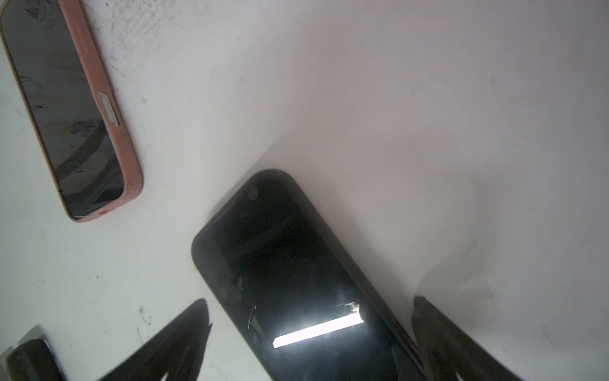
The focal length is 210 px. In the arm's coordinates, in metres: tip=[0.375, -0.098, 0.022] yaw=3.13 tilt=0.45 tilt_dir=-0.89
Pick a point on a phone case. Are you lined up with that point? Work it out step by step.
Phone case: pixel (81, 45)
Going straight down, the gripper lands at: (312, 300)
Gap right in the picture ≈ -0.143 m
Gap up in the picture ≈ 0.125 m
Picture right, in the arm's axes = (cos(yaw), sin(yaw)) = (cos(3.13), sin(3.13)) = (-1.000, 0.012)
Picture up, in the arm's axes = (-sin(yaw), cos(yaw)) = (-0.012, -1.000)
Move = gap right · picture right + gap up · picture up = -0.143 · (-1.000, 0.012) + 0.125 · (-0.012, -1.000) = (0.141, -0.127) m
Goal = tip + move = (0.375, -0.098) + (0.141, -0.127) = (0.516, -0.225) m
Distance to move = √(0.141² + (-0.127)²) = 0.190 m
Lined up (within 0.02 m)? 0.190 ≥ 0.02, so no
